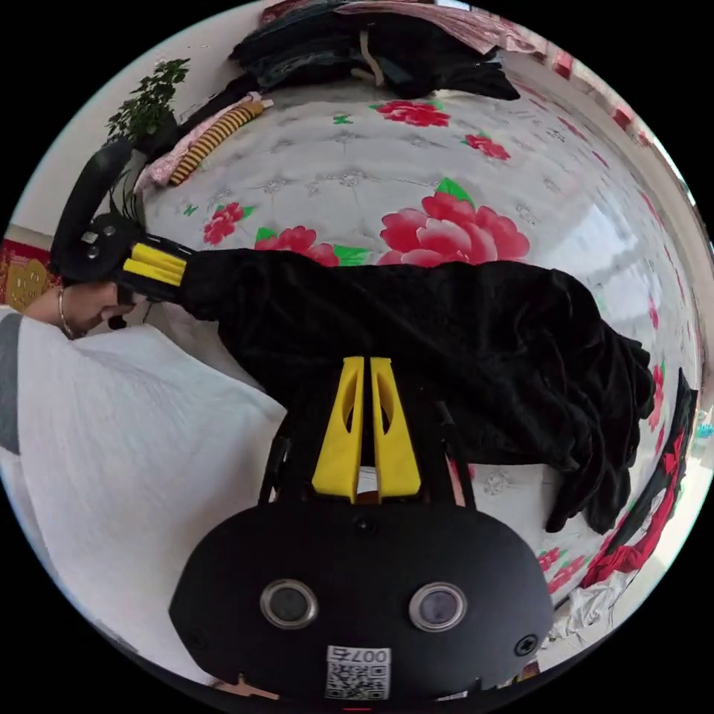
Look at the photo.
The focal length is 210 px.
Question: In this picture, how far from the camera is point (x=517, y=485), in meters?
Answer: 0.231 meters

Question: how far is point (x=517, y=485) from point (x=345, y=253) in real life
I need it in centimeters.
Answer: 44.2 centimeters

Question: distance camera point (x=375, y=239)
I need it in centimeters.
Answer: 27.4 centimeters

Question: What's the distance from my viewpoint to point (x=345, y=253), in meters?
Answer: 0.279 meters

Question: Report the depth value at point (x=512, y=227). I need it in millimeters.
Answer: 241 millimeters

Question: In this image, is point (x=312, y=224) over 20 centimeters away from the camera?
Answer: yes

